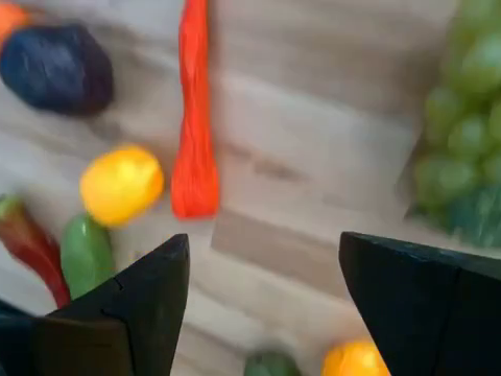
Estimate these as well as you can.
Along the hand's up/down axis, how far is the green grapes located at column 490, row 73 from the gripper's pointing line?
5.2 cm up
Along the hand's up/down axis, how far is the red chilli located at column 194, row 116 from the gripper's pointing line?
2.5 cm up
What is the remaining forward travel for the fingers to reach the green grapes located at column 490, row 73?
3.2 cm
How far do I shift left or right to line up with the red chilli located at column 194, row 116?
3.5 cm to the left
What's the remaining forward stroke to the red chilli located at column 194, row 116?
11.0 cm
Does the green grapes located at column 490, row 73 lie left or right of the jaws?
right
